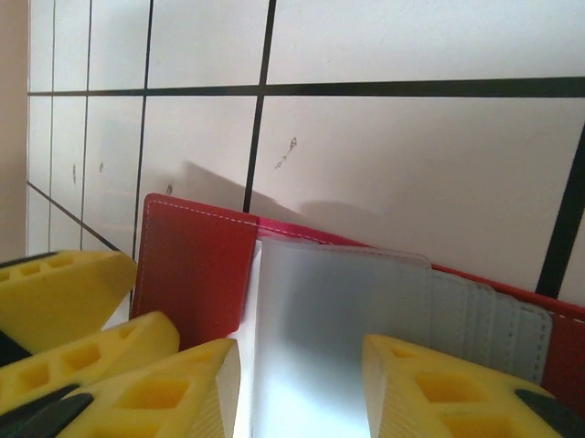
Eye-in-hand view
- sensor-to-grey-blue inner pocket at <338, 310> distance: 3.8 inches
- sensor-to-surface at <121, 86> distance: 8.8 inches
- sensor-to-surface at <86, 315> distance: 6.5 inches
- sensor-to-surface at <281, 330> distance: 4.3 inches
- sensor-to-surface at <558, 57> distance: 2.8 inches
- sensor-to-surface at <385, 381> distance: 2.8 inches
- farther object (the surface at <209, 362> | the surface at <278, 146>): The surface at <278, 146>
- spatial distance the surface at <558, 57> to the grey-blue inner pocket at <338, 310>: 2.9 inches
